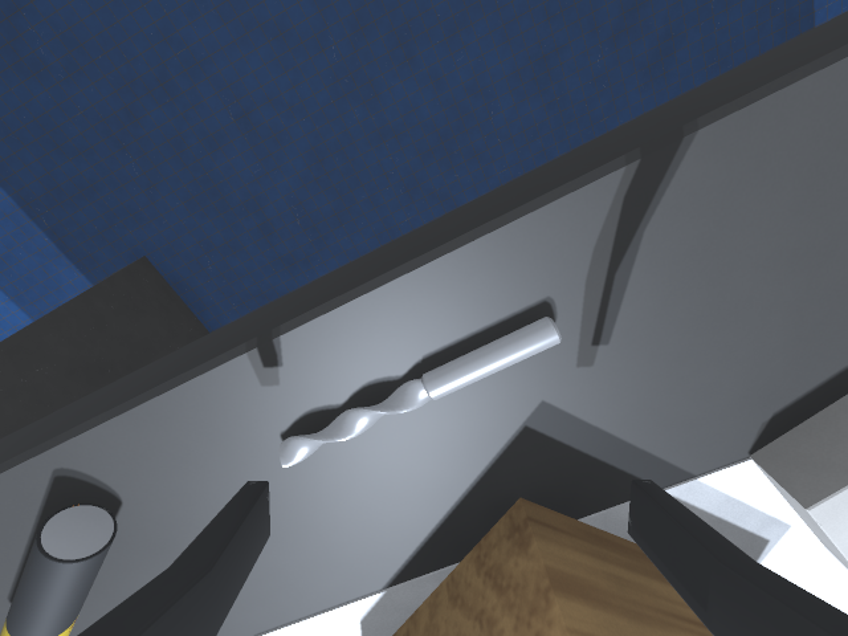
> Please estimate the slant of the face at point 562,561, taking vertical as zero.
roughly 0°
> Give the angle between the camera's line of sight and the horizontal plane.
roughly 63°
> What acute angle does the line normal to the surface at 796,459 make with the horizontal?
roughly 0°
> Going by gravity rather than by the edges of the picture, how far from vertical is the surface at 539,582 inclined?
roughly 0°
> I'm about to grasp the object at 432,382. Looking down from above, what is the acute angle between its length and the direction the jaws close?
roughly 28°
